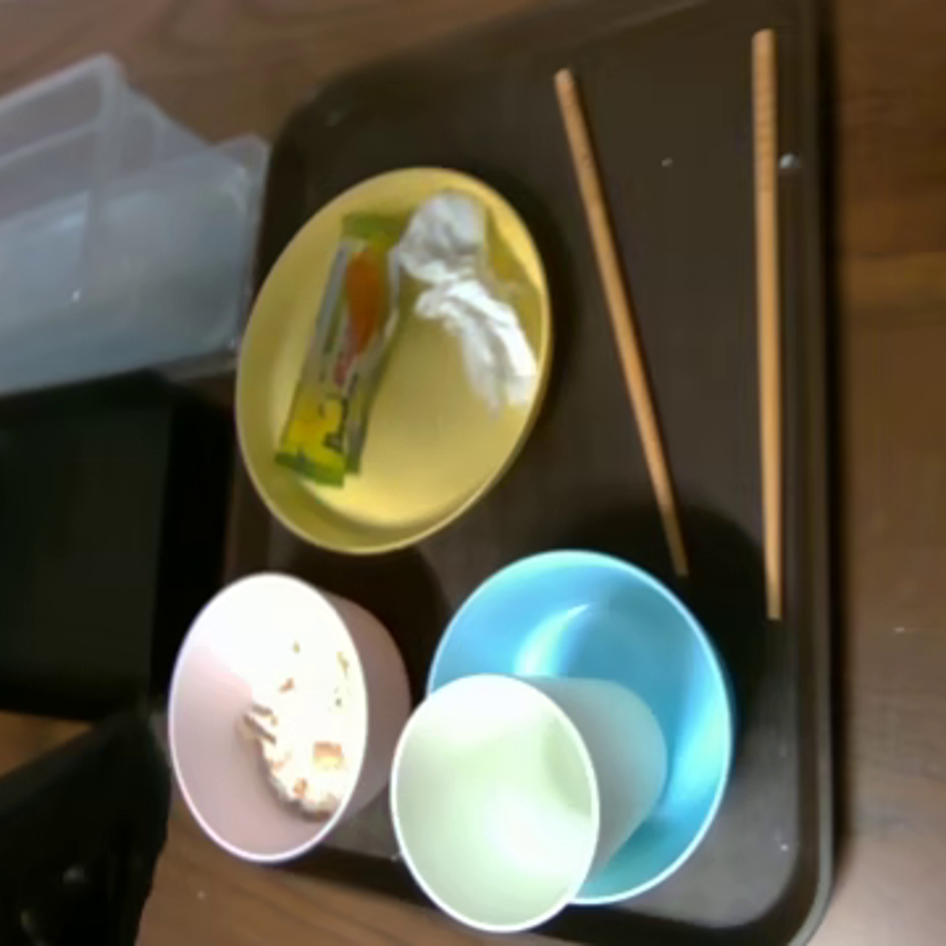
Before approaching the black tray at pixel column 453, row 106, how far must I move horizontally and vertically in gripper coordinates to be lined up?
Left: 56 millimetres and up: 60 millimetres
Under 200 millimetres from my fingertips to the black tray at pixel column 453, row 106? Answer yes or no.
No
